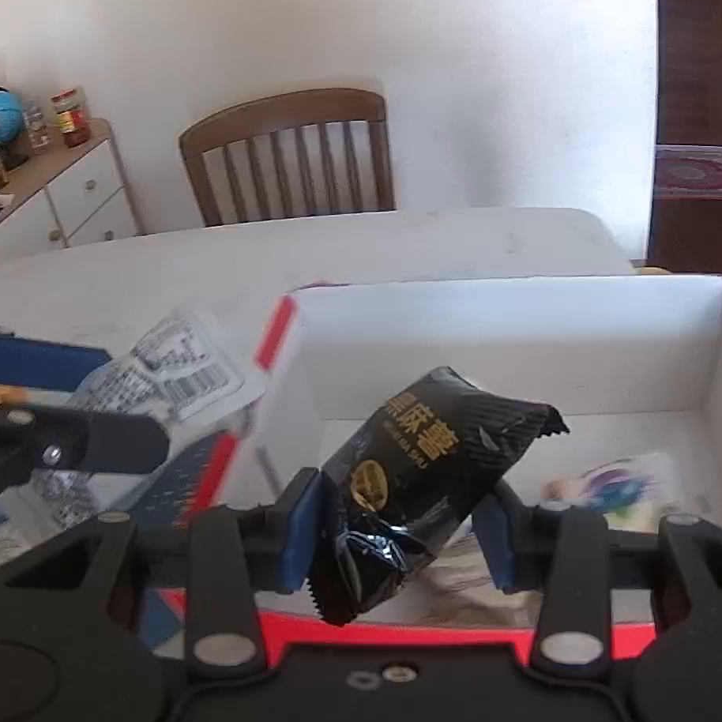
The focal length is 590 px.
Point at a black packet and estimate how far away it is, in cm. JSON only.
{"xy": [415, 475], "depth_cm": 12.1}
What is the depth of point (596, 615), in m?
0.061
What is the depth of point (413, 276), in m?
0.559
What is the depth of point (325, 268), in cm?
59.5
